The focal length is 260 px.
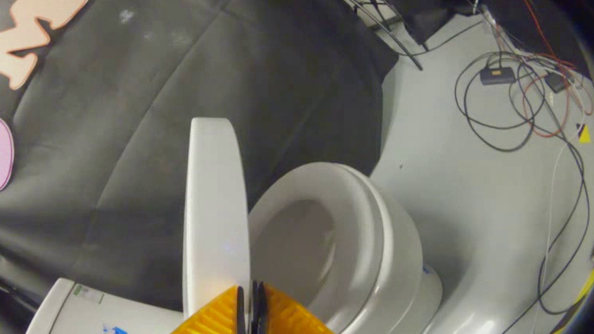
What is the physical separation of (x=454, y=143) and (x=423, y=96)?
10.60 inches

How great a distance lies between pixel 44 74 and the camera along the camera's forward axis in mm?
407

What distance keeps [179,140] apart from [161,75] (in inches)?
7.97

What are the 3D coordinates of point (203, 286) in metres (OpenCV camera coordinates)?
(-0.048, 0.074, 0.119)

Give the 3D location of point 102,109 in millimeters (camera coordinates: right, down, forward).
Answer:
(-486, -186, 519)

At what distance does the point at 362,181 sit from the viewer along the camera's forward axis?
11.27 inches

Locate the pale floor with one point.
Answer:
[496,228]

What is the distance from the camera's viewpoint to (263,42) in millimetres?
627

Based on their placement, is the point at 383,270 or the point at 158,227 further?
the point at 158,227

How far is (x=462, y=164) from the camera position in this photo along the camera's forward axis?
0.617 meters

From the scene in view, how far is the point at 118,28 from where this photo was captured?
1.572 feet

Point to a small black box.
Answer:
(496, 76)

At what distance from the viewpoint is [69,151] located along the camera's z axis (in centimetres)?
49.7

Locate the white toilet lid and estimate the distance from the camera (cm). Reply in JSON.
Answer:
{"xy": [215, 211], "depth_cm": 14.0}

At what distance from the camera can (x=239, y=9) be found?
0.579 metres

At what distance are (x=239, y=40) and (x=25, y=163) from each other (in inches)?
28.77

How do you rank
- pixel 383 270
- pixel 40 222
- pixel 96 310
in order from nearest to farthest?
pixel 383 270, pixel 96 310, pixel 40 222

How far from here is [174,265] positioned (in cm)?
67.7

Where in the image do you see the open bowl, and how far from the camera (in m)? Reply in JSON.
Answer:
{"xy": [301, 243], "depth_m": 0.399}

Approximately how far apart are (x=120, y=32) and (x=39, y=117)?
1.151ft

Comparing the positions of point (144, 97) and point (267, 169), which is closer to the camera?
point (144, 97)

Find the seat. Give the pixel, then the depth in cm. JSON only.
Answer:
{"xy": [378, 228], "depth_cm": 23.7}
